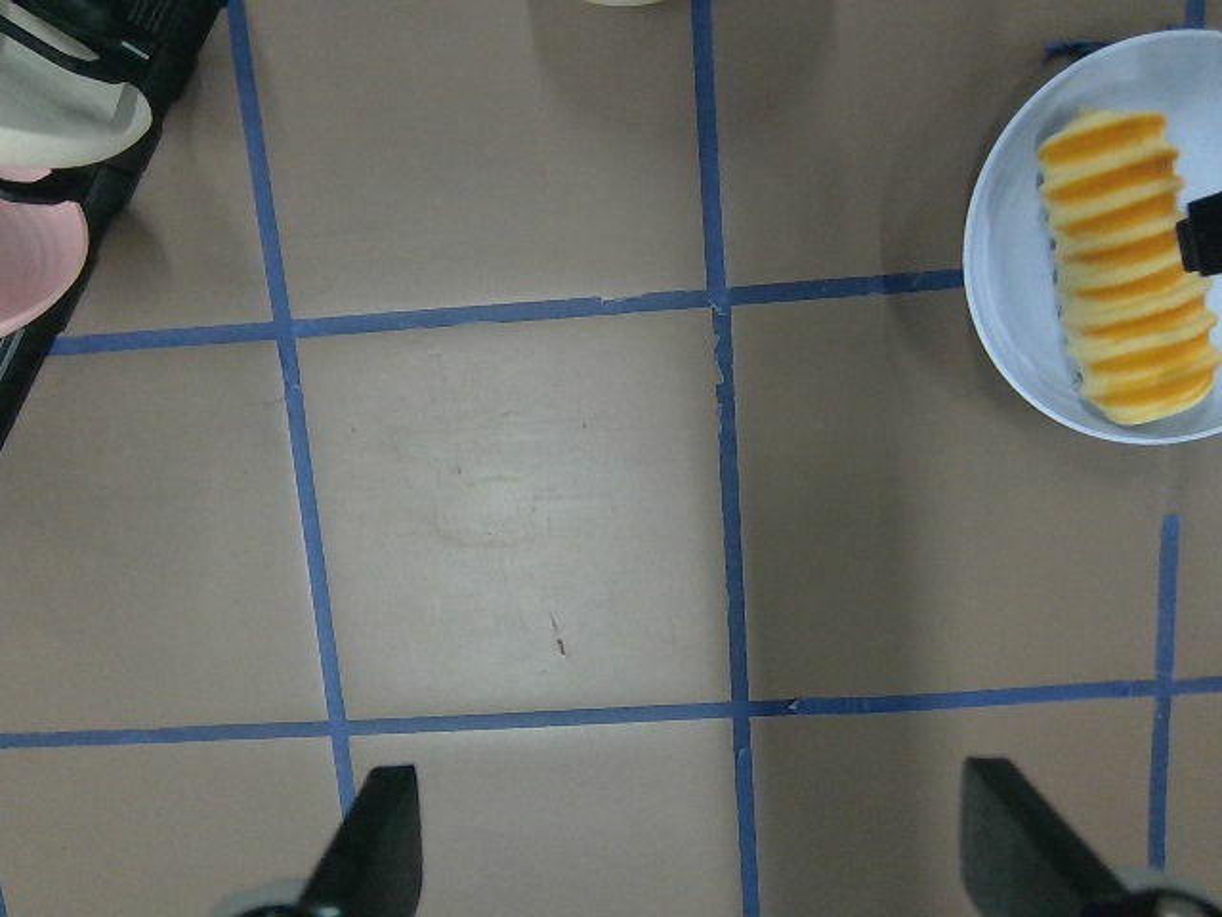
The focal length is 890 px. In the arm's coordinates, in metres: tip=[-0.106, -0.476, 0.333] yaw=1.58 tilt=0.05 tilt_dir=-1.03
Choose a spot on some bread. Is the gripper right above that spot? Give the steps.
Bread: at (1138, 323)
Spot straight below the gripper: (668, 481)
Gap right in the picture: about 0.227 m
Gap up in the picture: about 0.081 m
Picture right, in the arm's axes = (cos(yaw), sin(yaw)) = (cos(1.58), sin(1.58)) = (-0.009, 1.000)
Picture up, in the arm's axes = (-sin(yaw), cos(yaw)) = (-1.000, -0.009)
Move = gap right * picture right + gap up * picture up = 0.227 * (-0.009, 1.000) + 0.081 * (-1.000, -0.009) = (-0.083, 0.226) m
New position = tip + move = (-0.106, -0.476) + (-0.083, 0.226) = (-0.189, -0.250) m
Length of the move = sqrt((-0.083)^2 + 0.226^2) = 0.241 m
Lined up (within 0.02 m)? 0.241 >= 0.02, so no
